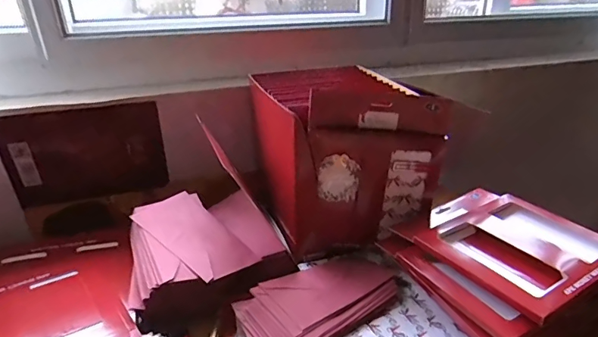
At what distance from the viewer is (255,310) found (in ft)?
1.733

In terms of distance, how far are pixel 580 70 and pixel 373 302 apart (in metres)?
1.012

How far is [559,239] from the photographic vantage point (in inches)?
22.46

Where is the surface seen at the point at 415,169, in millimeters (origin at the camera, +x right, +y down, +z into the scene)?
(165, 2, 628)

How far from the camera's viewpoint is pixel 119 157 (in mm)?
779

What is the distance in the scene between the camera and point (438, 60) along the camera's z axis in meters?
0.980

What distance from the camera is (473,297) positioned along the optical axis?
487 millimetres

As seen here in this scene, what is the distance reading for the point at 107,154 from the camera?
2.529 feet

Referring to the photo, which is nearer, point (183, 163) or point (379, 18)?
point (183, 163)

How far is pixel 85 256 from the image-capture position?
2.190 ft

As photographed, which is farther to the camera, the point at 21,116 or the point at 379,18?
the point at 379,18

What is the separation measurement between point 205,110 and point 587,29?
0.892 meters

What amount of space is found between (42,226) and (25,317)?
0.829 ft

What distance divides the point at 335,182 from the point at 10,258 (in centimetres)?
49.7

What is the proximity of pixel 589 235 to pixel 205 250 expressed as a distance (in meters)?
0.499

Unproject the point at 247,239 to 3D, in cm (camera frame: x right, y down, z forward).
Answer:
(-7.1, 10.2, 63.0)

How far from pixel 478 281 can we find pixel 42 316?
1.705ft

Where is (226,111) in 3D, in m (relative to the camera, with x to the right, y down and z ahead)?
(-0.121, -0.094, 0.783)

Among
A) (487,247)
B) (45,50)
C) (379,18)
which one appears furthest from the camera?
(379,18)

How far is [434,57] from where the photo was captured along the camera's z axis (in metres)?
0.963

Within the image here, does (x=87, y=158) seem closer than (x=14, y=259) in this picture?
No

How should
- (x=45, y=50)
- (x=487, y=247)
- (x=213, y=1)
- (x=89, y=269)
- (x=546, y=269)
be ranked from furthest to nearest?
(x=213, y=1) → (x=45, y=50) → (x=89, y=269) → (x=487, y=247) → (x=546, y=269)

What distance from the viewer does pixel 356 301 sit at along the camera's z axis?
0.565 meters
